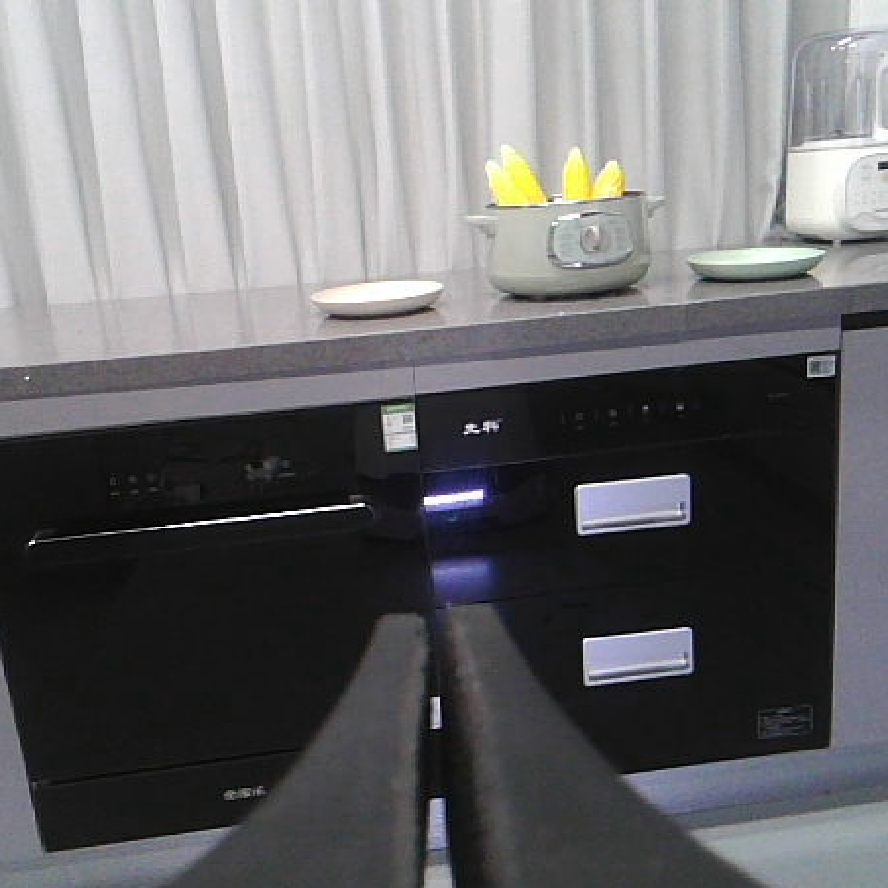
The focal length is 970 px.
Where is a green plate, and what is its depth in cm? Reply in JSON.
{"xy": [755, 260], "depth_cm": 147.3}
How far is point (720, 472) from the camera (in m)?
1.363
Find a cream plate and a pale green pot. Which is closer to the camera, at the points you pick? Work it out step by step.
Cream plate: pixel (376, 297), depth ~ 148.6 cm
Pale green pot: pixel (572, 248), depth ~ 133.4 cm
Depths: 133.4 < 148.6
Closer: pale green pot
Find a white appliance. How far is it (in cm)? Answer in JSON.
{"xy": [851, 140], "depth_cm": 171.3}
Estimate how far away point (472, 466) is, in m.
1.323
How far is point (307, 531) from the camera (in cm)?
130.2
